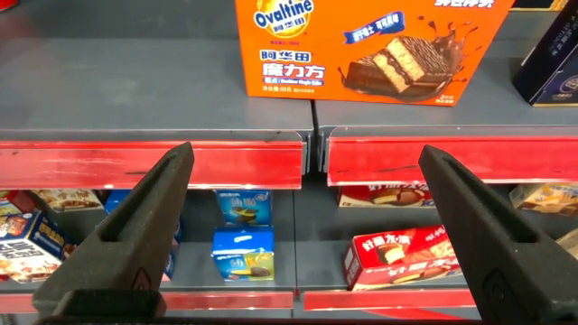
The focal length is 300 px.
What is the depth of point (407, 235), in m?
0.485
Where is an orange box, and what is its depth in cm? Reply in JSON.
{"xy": [361, 50], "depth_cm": 21.0}
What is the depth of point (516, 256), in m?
0.073
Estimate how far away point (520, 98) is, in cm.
25.0
